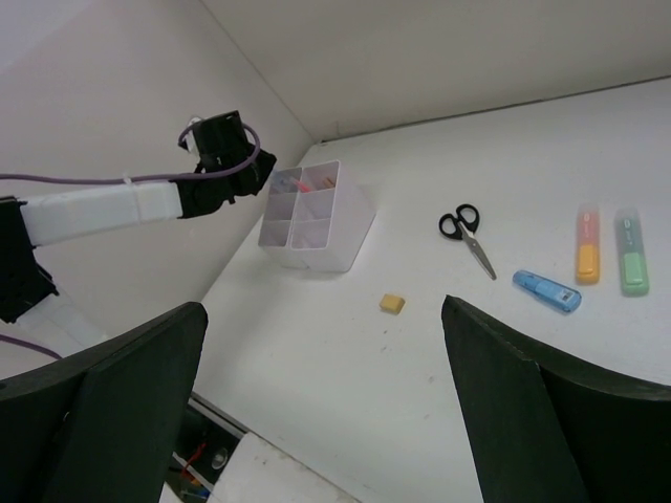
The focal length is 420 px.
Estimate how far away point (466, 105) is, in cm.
84.9
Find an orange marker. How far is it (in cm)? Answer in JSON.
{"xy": [588, 267], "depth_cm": 47.1}
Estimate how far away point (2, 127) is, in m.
0.71
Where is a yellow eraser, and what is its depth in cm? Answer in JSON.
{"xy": [392, 304], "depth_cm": 61.5}
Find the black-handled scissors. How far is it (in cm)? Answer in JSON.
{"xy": [467, 225], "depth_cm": 63.3}
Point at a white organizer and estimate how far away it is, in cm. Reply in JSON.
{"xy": [316, 230], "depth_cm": 73.9}
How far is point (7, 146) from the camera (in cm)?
72.0
